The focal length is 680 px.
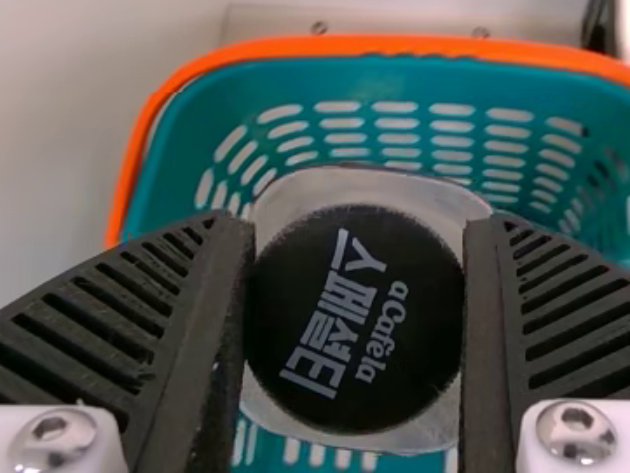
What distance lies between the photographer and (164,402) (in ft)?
0.275

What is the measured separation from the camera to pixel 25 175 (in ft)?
1.307

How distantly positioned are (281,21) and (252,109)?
0.214 m

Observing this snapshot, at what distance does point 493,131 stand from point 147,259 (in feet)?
1.059

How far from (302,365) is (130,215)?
23.3 cm

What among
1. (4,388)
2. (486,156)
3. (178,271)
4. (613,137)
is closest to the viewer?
(4,388)

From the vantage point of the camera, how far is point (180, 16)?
20.45 inches

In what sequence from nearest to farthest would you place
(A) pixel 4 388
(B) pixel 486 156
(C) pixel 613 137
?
(A) pixel 4 388, (C) pixel 613 137, (B) pixel 486 156

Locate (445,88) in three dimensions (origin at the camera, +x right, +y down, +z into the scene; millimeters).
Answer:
(72, -82, 368)

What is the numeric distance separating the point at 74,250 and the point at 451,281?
1.253 ft

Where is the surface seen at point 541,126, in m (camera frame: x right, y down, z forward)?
(0.131, -0.063, 0.377)

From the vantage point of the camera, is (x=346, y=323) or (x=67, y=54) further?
(x=67, y=54)

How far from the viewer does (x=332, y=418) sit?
11.4cm

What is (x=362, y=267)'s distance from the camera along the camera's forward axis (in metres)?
0.113

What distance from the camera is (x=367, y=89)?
382 mm

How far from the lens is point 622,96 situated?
0.315 metres

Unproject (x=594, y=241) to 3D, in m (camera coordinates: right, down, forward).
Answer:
(0.168, 0.004, 0.395)

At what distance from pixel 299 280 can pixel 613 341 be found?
0.050m

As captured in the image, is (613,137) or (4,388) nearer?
(4,388)

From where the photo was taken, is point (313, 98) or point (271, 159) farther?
point (271, 159)

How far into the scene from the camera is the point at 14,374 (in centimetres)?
8.8

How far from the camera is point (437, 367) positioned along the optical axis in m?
0.112
